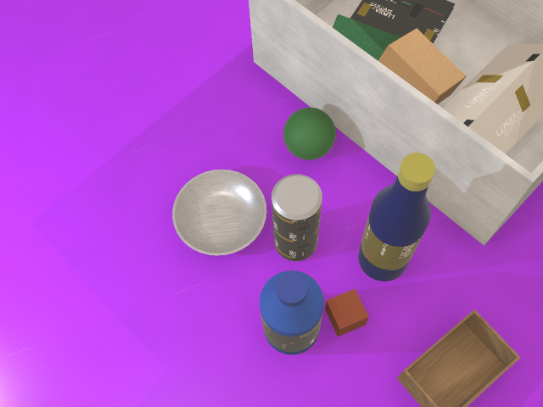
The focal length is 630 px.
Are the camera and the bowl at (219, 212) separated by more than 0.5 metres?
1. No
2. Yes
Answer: 2
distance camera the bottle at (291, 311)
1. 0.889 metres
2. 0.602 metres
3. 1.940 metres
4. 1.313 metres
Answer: 2
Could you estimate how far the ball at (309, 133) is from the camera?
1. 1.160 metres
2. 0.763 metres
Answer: 2
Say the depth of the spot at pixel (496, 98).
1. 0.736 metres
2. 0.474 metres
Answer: 1
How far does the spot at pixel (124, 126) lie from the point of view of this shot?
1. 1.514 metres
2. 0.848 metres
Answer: 2
